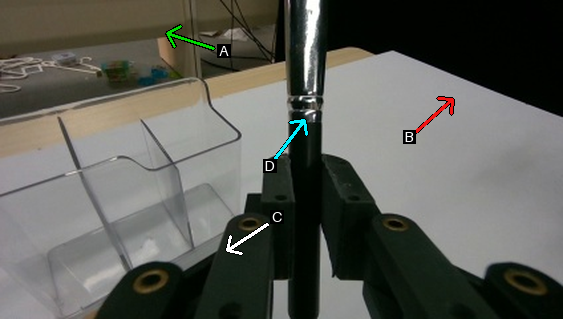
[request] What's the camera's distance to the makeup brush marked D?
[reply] Maybe 9.3 centimeters.
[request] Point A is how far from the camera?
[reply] About 149.6 centimeters.
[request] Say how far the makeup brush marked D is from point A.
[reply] approx 165.7 centimeters
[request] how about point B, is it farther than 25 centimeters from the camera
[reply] Yes
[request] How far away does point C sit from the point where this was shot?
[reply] Roughly 6.1 centimeters.
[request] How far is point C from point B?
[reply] My estimate is 47.7 centimeters.
